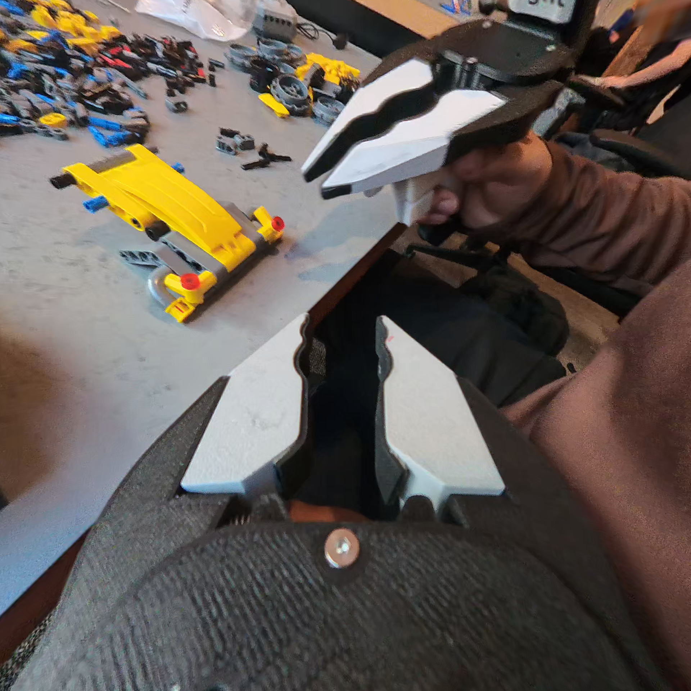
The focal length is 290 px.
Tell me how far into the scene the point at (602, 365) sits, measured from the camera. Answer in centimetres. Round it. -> around 18 cm
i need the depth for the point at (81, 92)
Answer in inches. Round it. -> around 8 in
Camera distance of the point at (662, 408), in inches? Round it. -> around 5 in
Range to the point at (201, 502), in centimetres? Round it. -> around 6 cm
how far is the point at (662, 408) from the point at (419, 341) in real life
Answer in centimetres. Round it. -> around 18 cm
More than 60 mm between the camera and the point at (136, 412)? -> yes
